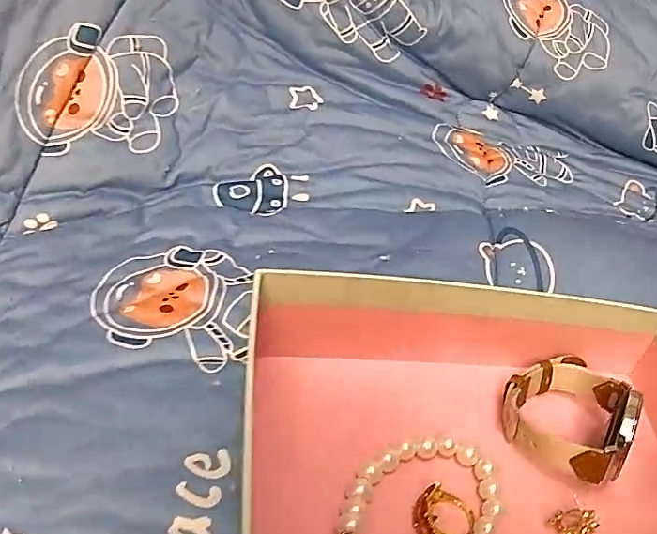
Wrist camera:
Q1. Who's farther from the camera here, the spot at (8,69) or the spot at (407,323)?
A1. the spot at (8,69)

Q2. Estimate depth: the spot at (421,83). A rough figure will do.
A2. 17 inches

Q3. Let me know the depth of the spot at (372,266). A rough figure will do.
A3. 12 inches

